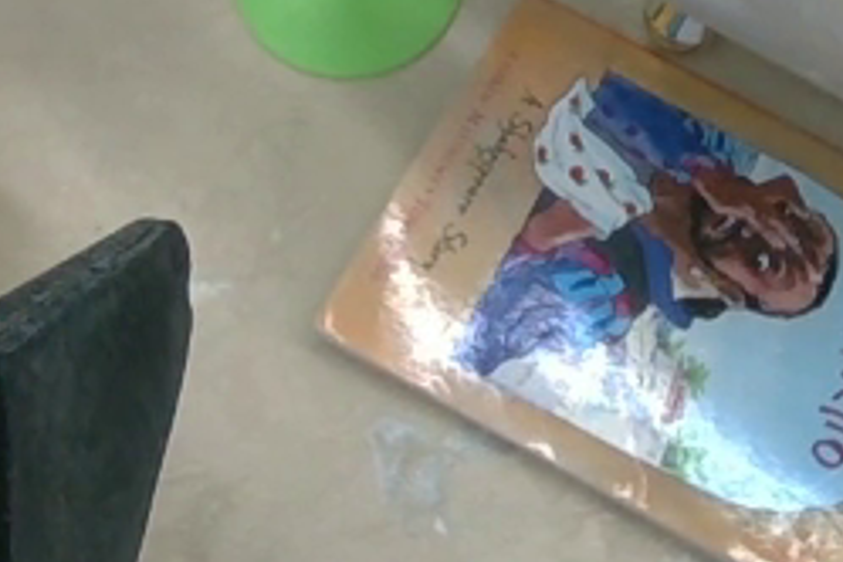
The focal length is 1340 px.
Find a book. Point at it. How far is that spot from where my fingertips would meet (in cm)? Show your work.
Where the fingertips would meet: pixel (567, 237), depth: about 15.0 cm
Book: pixel (695, 306), depth: about 40.1 cm
Ahead = object depth - fingertip depth = 40.1 - 15.0 = 25.1 cm
Right of the fingertips: about 3.7 cm
Down from the fingertips: about 4.8 cm
Straight-line distance = sqrt(ahead^2 + right^2 + down^2) = sqrt(25.1^2 + 3.7^2 + 4.8^2) = 25.8 cm
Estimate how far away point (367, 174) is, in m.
0.415
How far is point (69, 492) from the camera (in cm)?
11.6
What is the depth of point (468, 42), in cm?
43.3
